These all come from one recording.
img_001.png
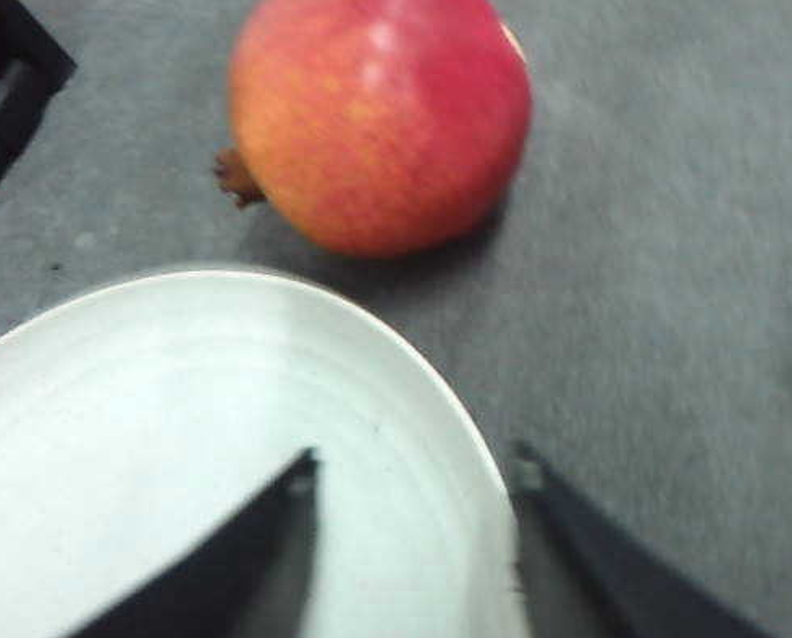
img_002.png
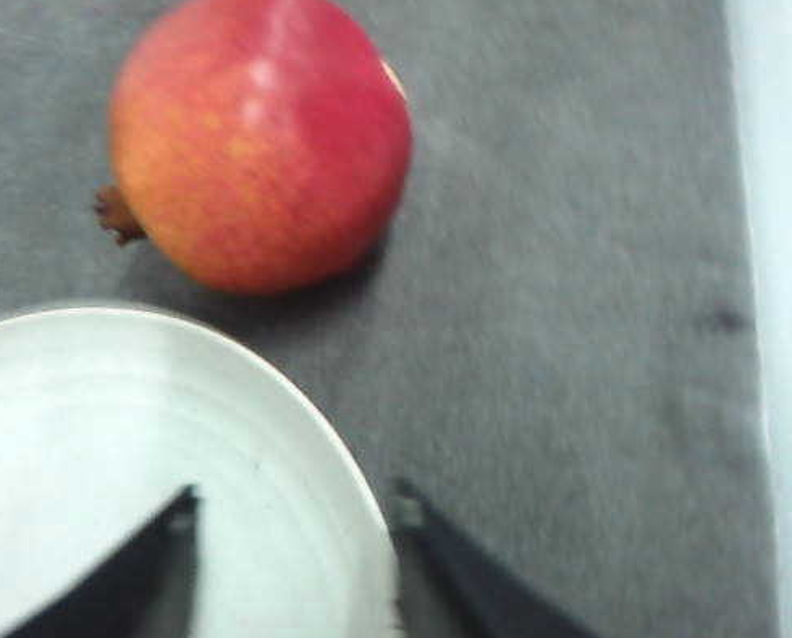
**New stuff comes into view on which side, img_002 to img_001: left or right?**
Left

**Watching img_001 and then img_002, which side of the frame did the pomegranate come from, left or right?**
Right

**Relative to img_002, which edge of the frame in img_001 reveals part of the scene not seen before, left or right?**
Left

